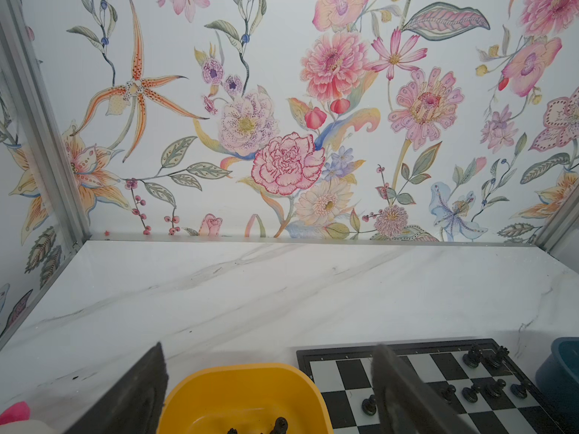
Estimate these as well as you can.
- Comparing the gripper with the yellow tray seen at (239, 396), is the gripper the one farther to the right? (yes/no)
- Yes.
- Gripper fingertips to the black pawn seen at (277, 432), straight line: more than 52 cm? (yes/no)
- No.
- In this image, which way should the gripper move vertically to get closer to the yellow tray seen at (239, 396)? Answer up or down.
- Down.
